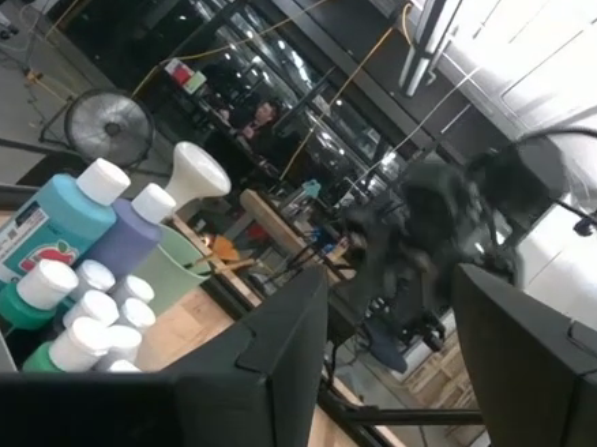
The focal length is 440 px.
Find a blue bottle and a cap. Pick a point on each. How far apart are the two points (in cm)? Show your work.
Blue bottle: pixel (64, 217), depth ≈ 28.9 cm
Cap: pixel (101, 181), depth ≈ 30.2 cm
Offset across the image ≈ 2.9 cm
Depth offset = 30.2 − 28.9 = 1.3 cm
Total distance = √(offset across the image² + depth offset²) = √(2.9² + 1.3²) = 3.2 cm
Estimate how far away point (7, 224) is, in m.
0.29
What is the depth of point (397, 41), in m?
4.66
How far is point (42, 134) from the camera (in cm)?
293.2
